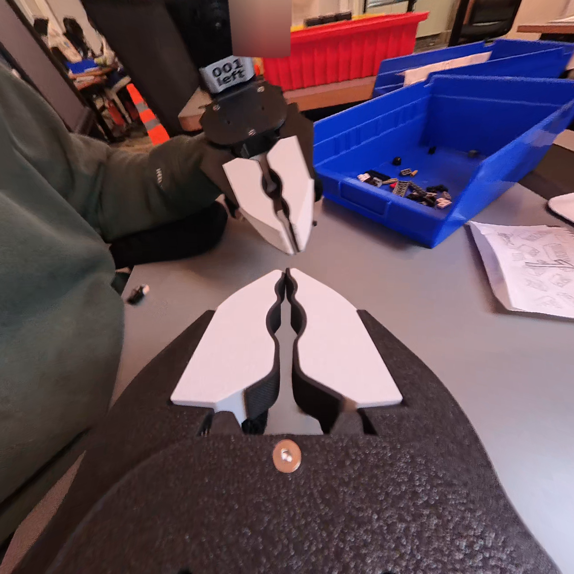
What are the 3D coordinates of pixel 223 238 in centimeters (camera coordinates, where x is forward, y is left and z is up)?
(34.6, 9.1, 7.0)

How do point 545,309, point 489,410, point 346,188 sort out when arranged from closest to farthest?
point 489,410, point 545,309, point 346,188

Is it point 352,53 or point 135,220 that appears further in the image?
point 352,53

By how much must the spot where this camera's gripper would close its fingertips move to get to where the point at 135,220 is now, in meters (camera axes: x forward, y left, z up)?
(0.180, 0.204, 0.081)

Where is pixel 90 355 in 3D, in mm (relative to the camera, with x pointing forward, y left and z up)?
(208, 169, -59)

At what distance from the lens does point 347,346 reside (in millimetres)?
80

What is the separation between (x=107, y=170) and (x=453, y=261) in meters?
0.430

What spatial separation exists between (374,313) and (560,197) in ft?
1.017

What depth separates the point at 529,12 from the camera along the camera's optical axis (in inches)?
121.49

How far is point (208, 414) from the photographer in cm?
6.1

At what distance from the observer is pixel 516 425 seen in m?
0.163

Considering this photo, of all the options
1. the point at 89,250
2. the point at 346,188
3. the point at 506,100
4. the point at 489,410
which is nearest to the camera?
the point at 489,410

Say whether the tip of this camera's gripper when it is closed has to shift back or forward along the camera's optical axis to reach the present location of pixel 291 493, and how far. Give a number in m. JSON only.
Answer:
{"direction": "back", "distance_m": 0.100}

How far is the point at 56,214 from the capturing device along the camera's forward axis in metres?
0.238

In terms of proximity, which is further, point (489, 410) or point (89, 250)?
point (89, 250)

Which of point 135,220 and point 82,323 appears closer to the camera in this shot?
point 82,323

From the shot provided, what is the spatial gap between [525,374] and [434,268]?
4.72 inches

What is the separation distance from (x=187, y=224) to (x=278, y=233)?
8.51 inches

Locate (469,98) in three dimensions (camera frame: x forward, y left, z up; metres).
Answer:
(0.382, -0.290, 0.299)

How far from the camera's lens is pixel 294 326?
0.108 meters

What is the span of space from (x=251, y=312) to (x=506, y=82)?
51.0 centimetres

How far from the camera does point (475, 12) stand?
2668 millimetres

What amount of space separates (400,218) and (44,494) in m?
0.386

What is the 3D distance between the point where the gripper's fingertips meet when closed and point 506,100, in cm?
46.7

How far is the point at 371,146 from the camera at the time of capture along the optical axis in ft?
1.296

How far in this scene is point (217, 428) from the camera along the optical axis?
0.057 metres

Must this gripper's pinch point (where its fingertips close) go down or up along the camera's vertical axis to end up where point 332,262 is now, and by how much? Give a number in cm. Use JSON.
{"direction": "up", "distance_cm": 2.1}
